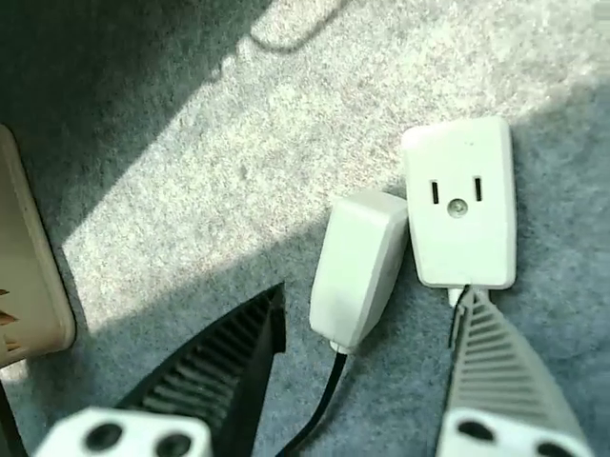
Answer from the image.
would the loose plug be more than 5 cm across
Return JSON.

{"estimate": false}

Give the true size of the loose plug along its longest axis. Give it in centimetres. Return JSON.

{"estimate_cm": 5.9}

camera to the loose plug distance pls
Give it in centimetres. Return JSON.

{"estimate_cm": 14.2}

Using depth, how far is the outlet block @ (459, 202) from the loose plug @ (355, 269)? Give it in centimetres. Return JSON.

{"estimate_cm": 3.9}

